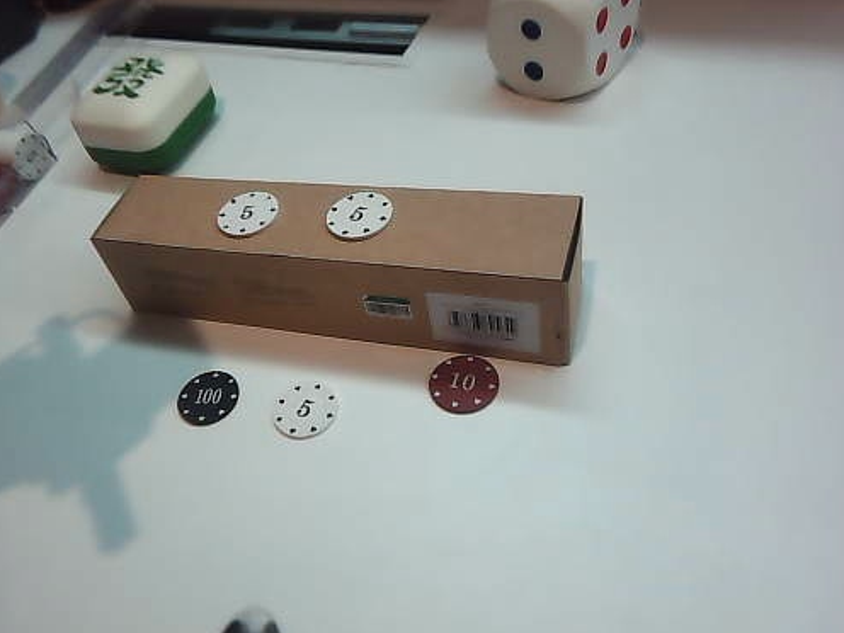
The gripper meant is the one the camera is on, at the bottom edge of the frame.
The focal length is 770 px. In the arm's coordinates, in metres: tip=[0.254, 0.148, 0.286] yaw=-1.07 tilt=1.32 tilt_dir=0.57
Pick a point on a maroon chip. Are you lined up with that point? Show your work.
Maroon chip: at (463, 385)
Spot straight below the gripper: below the picture
Offset right in the picture ≈ 0.022 m
Offset up in the picture ≈ 0.233 m
Picture right, in the arm's axes = (cos(yaw), sin(yaw)) = (cos(-1.07), sin(-1.07)) = (0.480, -0.877)
Picture up, in the arm's axes = (-sin(yaw), cos(yaw)) = (0.877, 0.480)
Move = offset right * picture right + offset up * picture up = 0.022 * (0.480, -0.877) + 0.233 * (0.877, 0.480) = (0.215, 0.093) m
Target = tip + move = (0.254, 0.148) + (0.215, 0.093) = (0.469, 0.241) m
Distance to move = sqrt(0.215^2 + 0.093^2) = 0.234 m
Lined up (within 0.02 m)? 0.234 >= 0.02, so no
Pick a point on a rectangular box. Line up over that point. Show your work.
Rectangular box: at (341, 264)
Spot straight below the gripper: below the picture
Offset right in the picture ≈ -0.034 m
Offset up in the picture ≈ 0.277 m
Picture right, in the arm's axes = (cos(yaw), sin(yaw)) = (cos(-1.07), sin(-1.07)) = (0.480, -0.877)
Picture up, in the arm's axes = (-sin(yaw), cos(yaw)) = (0.877, 0.480)
Move = offset right * picture right + offset up * picture up = -0.034 * (0.480, -0.877) + 0.277 * (0.877, 0.480) = (0.227, 0.163) m
Target = tip + move = (0.254, 0.148) + (0.227, 0.163) = (0.481, 0.311) m
Distance to move = sqrt(0.227^2 + 0.163^2) = 0.279 m
Lined up to begin with (within 0.02 m)? 0.279 >= 0.02, so no
